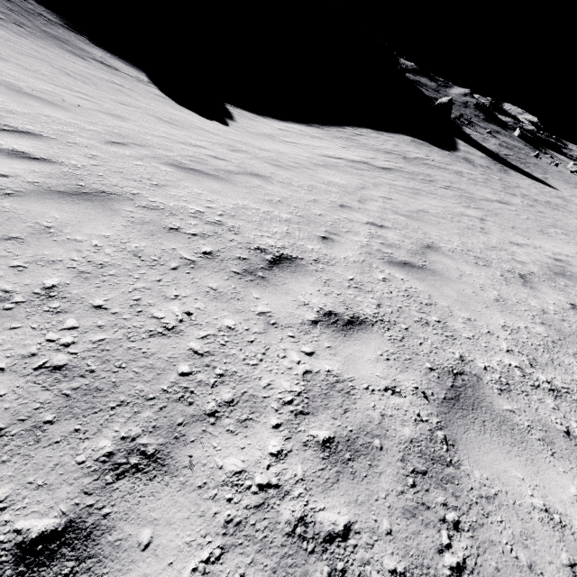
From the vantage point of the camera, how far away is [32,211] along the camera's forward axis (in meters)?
2.49

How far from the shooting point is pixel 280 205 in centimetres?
525

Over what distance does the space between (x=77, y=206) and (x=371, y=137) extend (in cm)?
3183

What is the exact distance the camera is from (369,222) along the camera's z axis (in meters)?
6.32

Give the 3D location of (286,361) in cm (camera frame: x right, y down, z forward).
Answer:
(-2, 55, 215)

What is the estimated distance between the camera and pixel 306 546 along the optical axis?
4.23 feet

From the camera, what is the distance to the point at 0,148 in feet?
11.0

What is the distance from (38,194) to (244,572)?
134 inches

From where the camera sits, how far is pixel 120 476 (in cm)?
128

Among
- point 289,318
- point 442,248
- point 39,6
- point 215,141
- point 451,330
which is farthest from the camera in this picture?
point 39,6

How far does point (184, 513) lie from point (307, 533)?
0.57 meters

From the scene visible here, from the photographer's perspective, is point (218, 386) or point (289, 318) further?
point (289, 318)

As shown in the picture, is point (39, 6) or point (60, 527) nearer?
point (60, 527)

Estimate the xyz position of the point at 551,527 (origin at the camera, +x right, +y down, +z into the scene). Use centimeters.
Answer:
(157, 143, 172)

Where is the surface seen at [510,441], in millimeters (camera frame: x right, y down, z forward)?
(1690, 1162, 2193)

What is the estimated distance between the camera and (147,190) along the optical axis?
375cm

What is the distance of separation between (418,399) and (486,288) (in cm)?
363

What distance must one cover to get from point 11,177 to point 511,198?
25.4m

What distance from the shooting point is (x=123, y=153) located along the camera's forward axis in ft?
15.6

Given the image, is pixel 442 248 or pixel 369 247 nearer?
pixel 369 247

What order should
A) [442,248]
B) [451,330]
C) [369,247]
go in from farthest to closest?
1. [442,248]
2. [369,247]
3. [451,330]

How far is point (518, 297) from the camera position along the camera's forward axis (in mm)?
4984

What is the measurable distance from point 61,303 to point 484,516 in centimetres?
287
